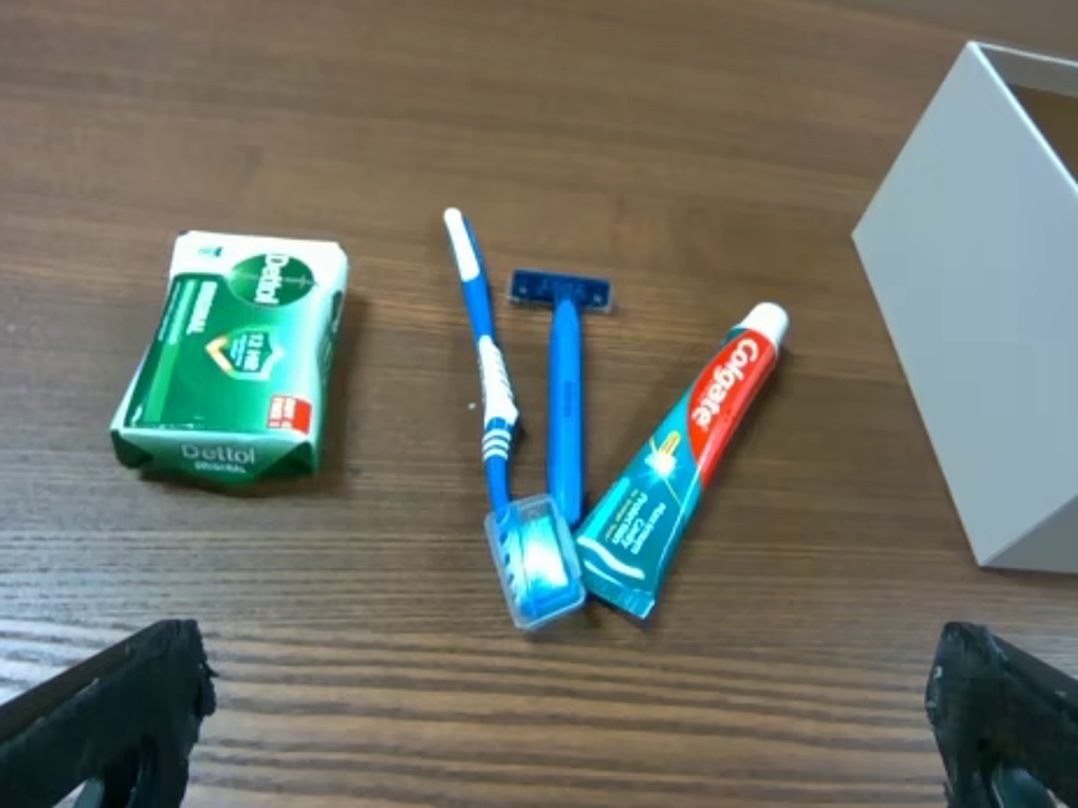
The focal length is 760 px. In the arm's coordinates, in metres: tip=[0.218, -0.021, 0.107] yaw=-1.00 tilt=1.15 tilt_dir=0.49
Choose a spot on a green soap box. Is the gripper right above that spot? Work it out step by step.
Green soap box: pixel (233, 355)
Where the gripper would land: below the image
Gap right in the image ≈ -0.088 m
Gap up in the image ≈ 0.118 m
Image right, in the arm's axes = (cos(yaw), sin(yaw)) = (cos(-1.00), sin(-1.00)) = (0.540, -0.841)
Image up, in the arm's axes = (-sin(yaw), cos(yaw)) = (0.841, 0.540)
Move = gap right × image right + gap up × image up = -0.088 × (0.540, -0.841) + 0.118 × (0.841, 0.540) = (0.052, 0.138) m
New position = tip + move = (0.218, -0.021) + (0.052, 0.138) = (0.270, 0.117) m
Distance to move = √(0.052² + 0.138²) = 0.147 m
Lined up (within 0.02 m)? 0.147 ≥ 0.02, so no
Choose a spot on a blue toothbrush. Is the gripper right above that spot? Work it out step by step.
Blue toothbrush: pixel (497, 413)
Where the gripper would land: below the image
Gap right in the image ≈ -0.006 m
Gap up in the image ≈ 0.122 m
Image right, in the arm's axes = (cos(yaw), sin(yaw)) = (cos(-1.00), sin(-1.00)) = (0.540, -0.841)
Image up, in the arm's axes = (-sin(yaw), cos(yaw)) = (0.841, 0.540)
Move = gap right × image right + gap up × image up = -0.006 × (0.540, -0.841) + 0.122 × (0.841, 0.540) = (0.099, 0.071) m
New position = tip + move = (0.218, -0.021) + (0.099, 0.071) = (0.317, 0.050) m
Distance to move = √(0.099² + 0.071²) = 0.122 m
Lined up (within 0.02 m)? 0.122 ≥ 0.02, so no
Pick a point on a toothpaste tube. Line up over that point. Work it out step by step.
Toothpaste tube: pixel (688, 457)
Where the gripper would land: below the image
Gap right in the image ≈ 0.059 m
Gap up in the image ≈ 0.110 m
Image right, in the arm's axes = (cos(yaw), sin(yaw)) = (cos(-1.00), sin(-1.00)) = (0.540, -0.841)
Image up, in the arm's axes = (-sin(yaw), cos(yaw)) = (0.841, 0.540)
Move = gap right × image right + gap up × image up = 0.059 × (0.540, -0.841) + 0.110 × (0.841, 0.540) = (0.124, 0.010) m
New position = tip + move = (0.218, -0.021) + (0.124, 0.010) = (0.342, -0.011) m
Distance to move = √(0.124² + 0.010²) = 0.124 m
Already lined up (within 0.02 m)? 0.124 ≥ 0.02, so no
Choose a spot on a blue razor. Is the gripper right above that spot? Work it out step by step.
Blue razor: pixel (564, 366)
Where the gripper would land: below the image
Gap right in the image ≈ 0.017 m
Gap up in the image ≈ 0.146 m
Image right, in the arm's axes = (cos(yaw), sin(yaw)) = (cos(-1.00), sin(-1.00)) = (0.540, -0.841)
Image up, in the arm's axes = (-sin(yaw), cos(yaw)) = (0.841, 0.540)
Move = gap right × image right + gap up × image up = 0.017 × (0.540, -0.841) + 0.146 × (0.841, 0.540) = (0.132, 0.065) m
New position = tip + move = (0.218, -0.021) + (0.132, 0.065) = (0.350, 0.044) m
Distance to move = √(0.132² + 0.065²) = 0.147 m
Lined up (within 0.02 m)? 0.147 ≥ 0.02, so no
